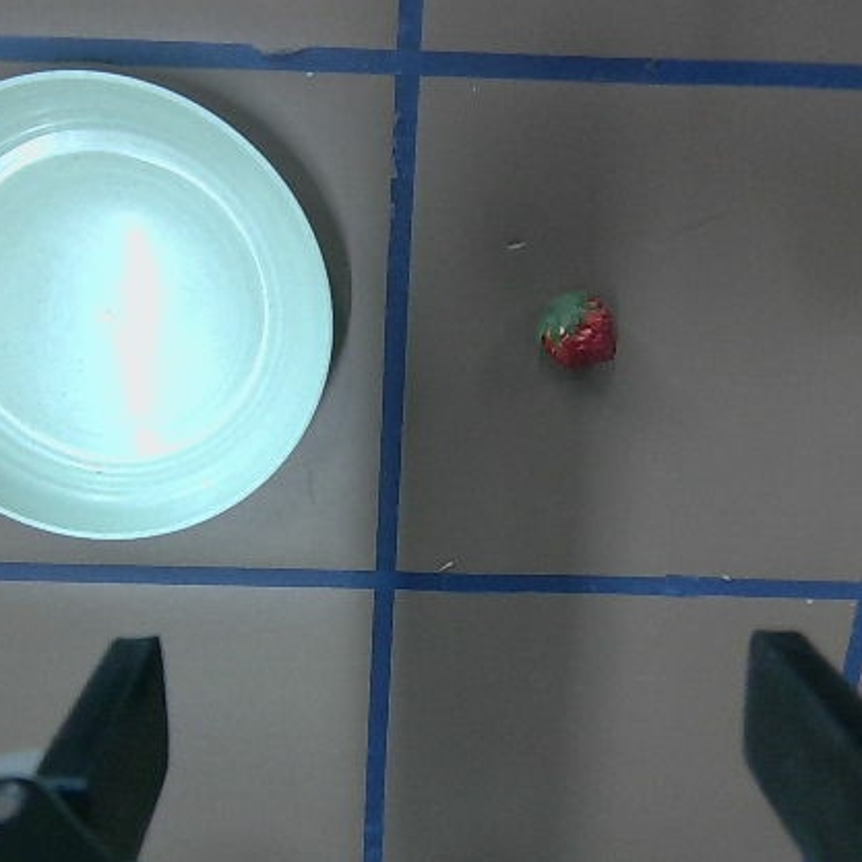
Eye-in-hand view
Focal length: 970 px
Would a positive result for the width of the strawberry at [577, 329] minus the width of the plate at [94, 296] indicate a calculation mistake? yes
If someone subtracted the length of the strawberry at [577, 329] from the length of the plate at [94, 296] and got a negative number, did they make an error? yes
